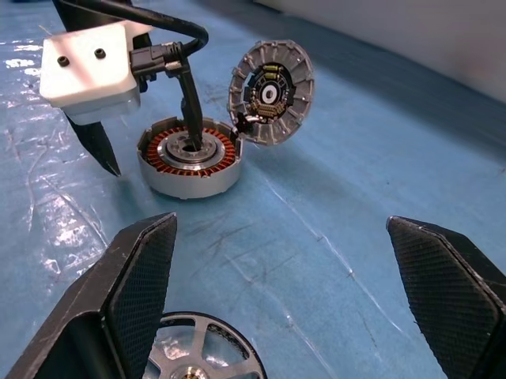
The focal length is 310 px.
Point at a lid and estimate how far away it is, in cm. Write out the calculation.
Position in the image: (273, 80)
Endpoints: (266, 144), (276, 40)
Size in the image = √((276 − 266)² + (144 − 40)²) = 104 px
Physical size ≈ 8.8 cm
Distance from the camera = focal length × physical size ÷ size in the image = 310 × 8.8 ÷ 104 = 26.2 cm
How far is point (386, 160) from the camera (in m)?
0.345
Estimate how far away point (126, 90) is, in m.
0.160
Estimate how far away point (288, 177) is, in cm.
31.2
